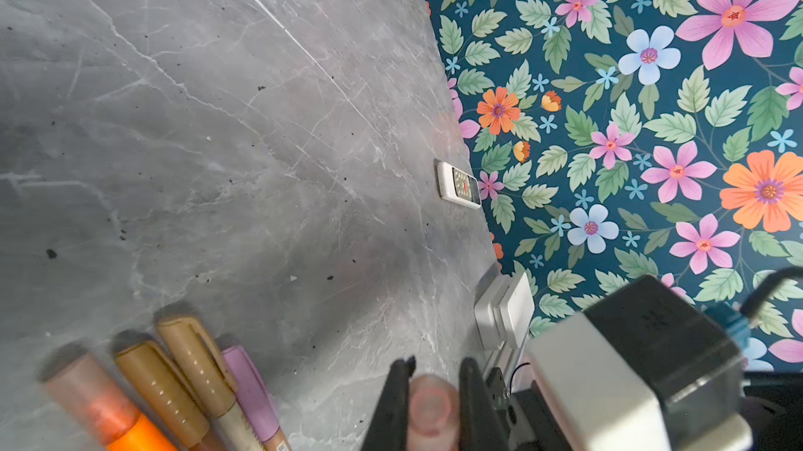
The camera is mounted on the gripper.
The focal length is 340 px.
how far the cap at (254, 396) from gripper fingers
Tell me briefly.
Close to 17.3 centimeters.

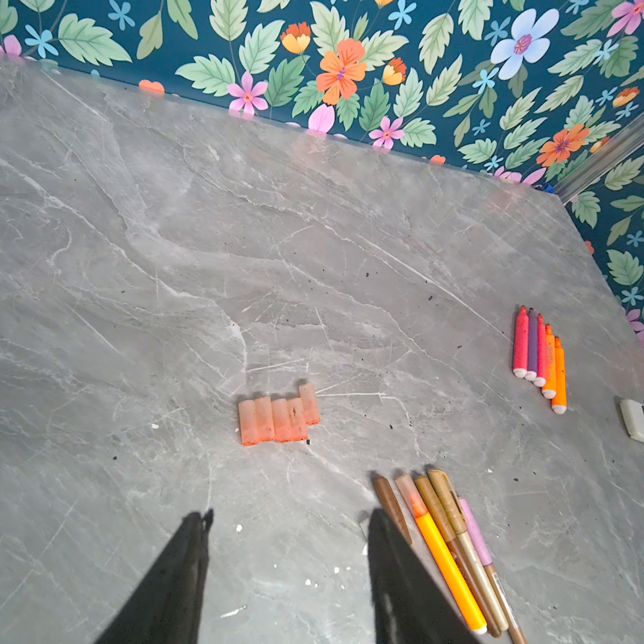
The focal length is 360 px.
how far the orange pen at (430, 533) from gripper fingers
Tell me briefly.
Close to 30.7 centimeters.

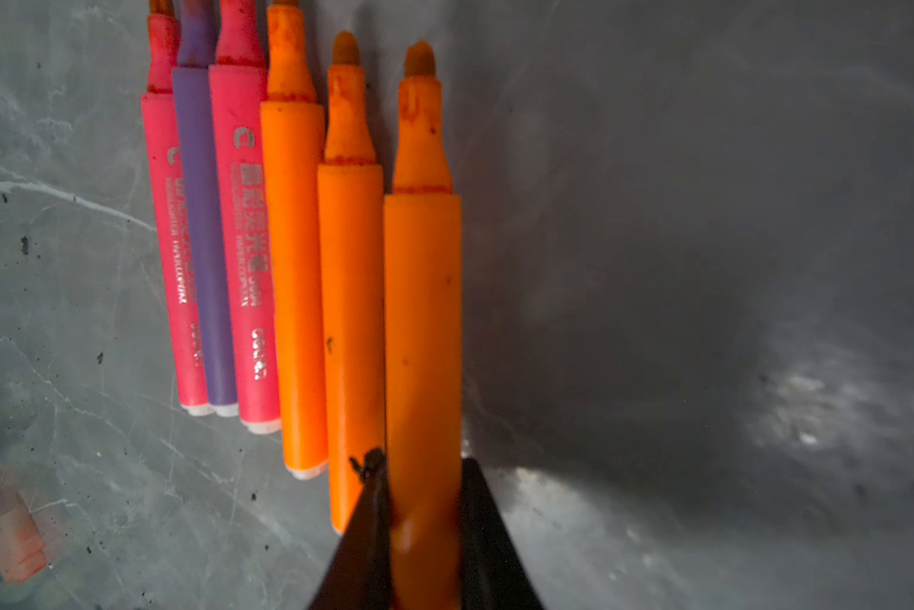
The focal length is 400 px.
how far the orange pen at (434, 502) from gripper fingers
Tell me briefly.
Close to 2.6 centimeters.

